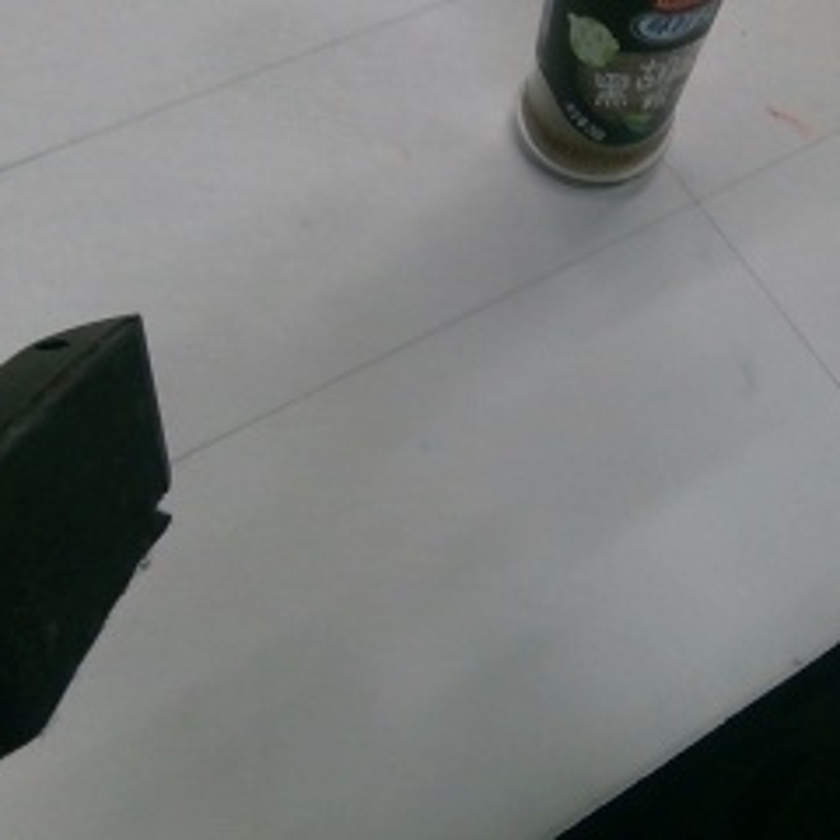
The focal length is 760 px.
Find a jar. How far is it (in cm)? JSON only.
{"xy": [617, 89], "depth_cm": 16.8}
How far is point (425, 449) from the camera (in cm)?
16.9
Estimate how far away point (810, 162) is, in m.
0.205
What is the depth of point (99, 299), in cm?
17.5
